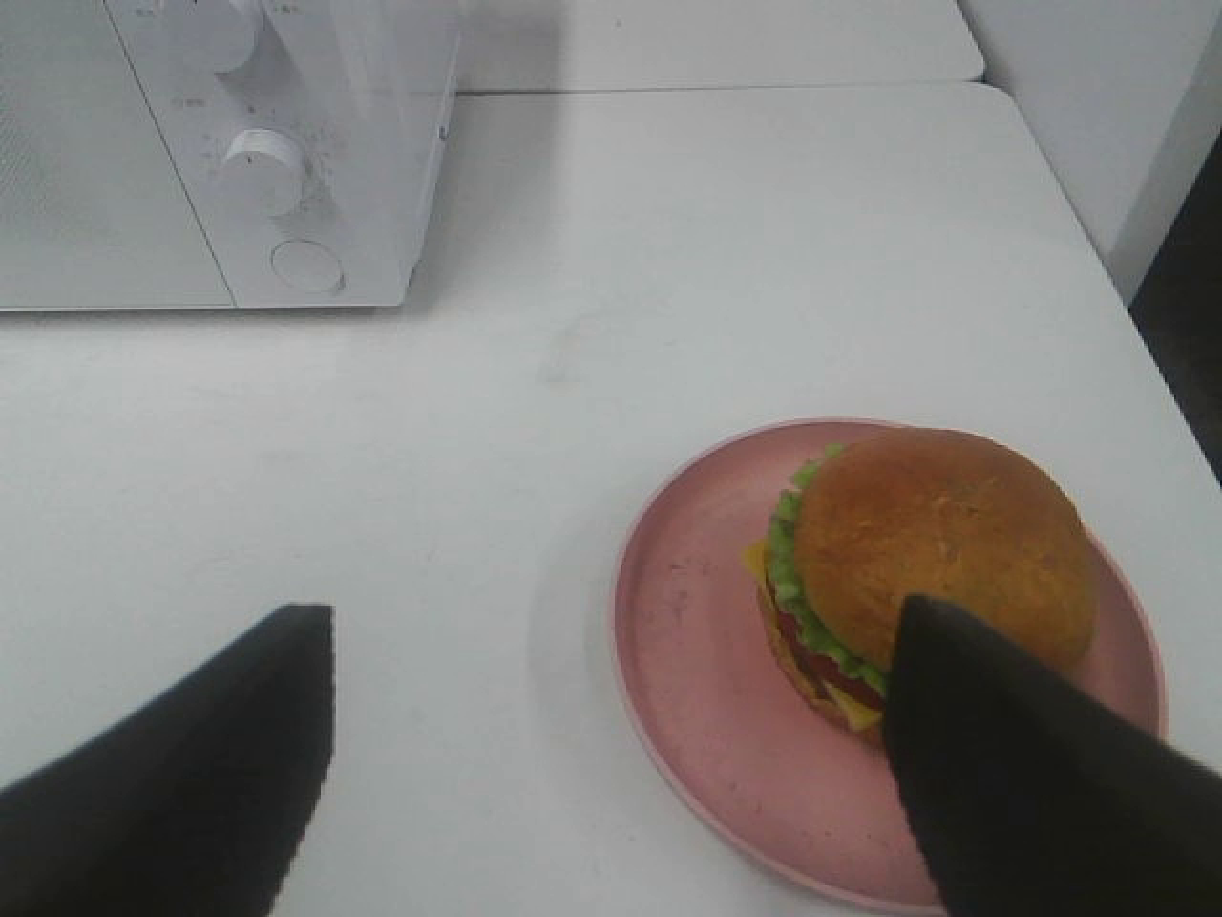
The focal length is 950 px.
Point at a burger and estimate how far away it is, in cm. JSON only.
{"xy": [938, 547], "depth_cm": 31.2}
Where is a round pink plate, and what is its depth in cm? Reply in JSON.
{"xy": [699, 633], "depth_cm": 40.2}
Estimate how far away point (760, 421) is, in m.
0.481
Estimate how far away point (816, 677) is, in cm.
34.6
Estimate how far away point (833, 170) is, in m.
0.618
